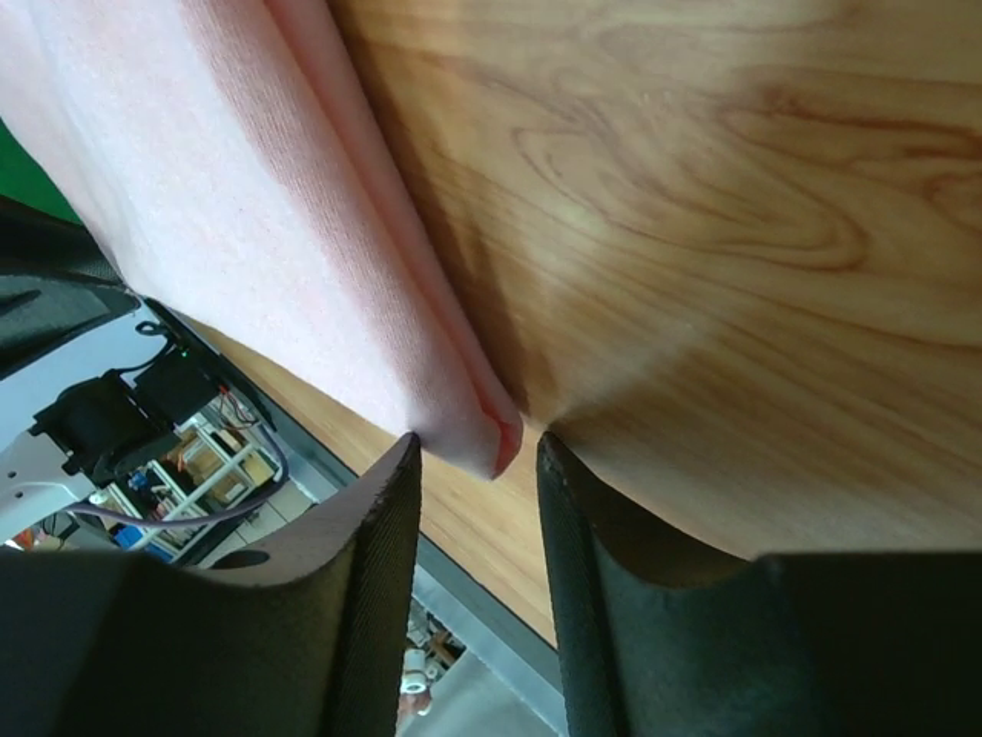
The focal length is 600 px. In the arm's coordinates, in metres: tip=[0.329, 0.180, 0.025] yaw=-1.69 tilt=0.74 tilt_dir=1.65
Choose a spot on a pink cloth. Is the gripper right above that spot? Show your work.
Pink cloth: at (203, 129)
Spot straight below the gripper: (479, 447)
Error right in the picture: about -0.060 m
Error up in the picture: about 0.067 m
Picture right, in the arm's axes = (cos(yaw), sin(yaw)) = (cos(-1.69), sin(-1.69)) = (-0.119, -0.993)
Picture up, in the arm's axes = (-sin(yaw), cos(yaw)) = (0.993, -0.119)
Move = error right * picture right + error up * picture up = -0.060 * (-0.119, -0.993) + 0.067 * (0.993, -0.119) = (0.074, 0.052) m
Target = tip + move = (0.329, 0.180) + (0.074, 0.052) = (0.403, 0.232) m
Distance to move = sqrt(0.074^2 + 0.052^2) = 0.090 m
Lined up (within 0.02 m)? 0.090 >= 0.02, so no
